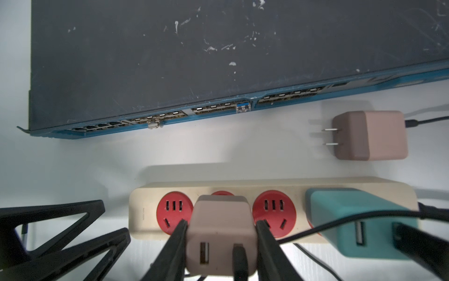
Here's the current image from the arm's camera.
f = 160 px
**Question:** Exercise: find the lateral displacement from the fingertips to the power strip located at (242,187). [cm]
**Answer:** 1.9 centimetres to the right

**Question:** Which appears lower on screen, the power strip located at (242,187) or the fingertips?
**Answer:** the fingertips

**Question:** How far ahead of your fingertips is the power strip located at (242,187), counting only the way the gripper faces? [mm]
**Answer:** 48 millimetres

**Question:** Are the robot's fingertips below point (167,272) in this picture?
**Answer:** no

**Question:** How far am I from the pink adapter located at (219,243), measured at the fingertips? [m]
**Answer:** 0.012 metres

